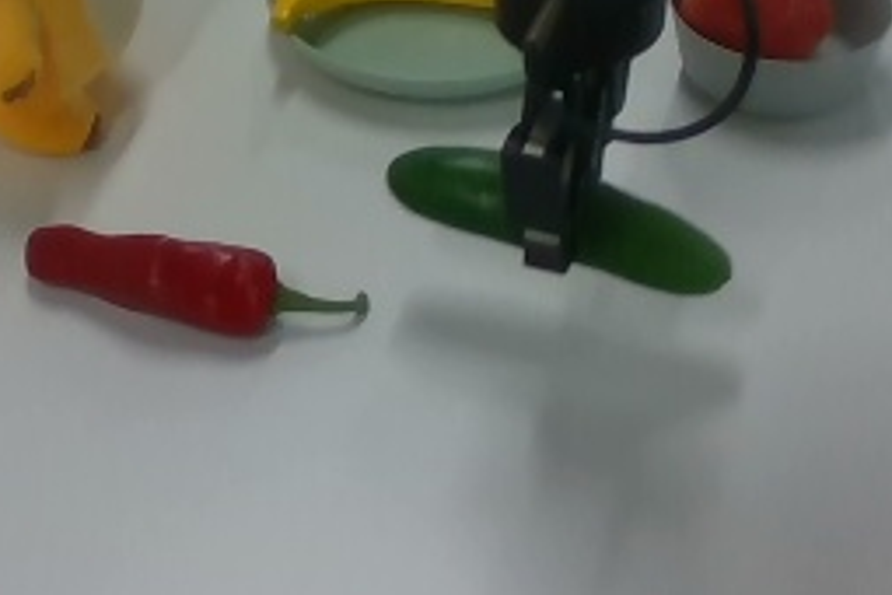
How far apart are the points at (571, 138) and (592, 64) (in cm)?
4.5
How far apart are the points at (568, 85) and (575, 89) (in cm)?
0.4
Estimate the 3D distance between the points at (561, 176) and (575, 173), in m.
0.039
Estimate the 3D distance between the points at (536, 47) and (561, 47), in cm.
1.2
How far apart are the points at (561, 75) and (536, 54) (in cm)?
1.4
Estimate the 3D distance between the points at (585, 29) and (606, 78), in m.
0.073
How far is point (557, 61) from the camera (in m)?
0.913
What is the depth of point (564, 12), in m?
0.898
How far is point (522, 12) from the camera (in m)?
0.911
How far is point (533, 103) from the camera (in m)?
0.927
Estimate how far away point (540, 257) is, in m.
0.986
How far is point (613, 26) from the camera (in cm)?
89.9
